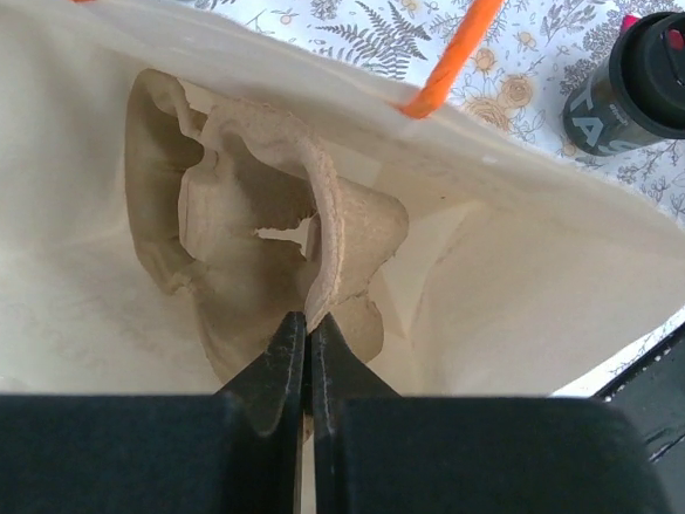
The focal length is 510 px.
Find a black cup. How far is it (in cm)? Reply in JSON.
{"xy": [657, 95], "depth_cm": 32.7}
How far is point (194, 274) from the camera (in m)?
0.180
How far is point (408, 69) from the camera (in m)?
0.426
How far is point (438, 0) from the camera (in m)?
0.437
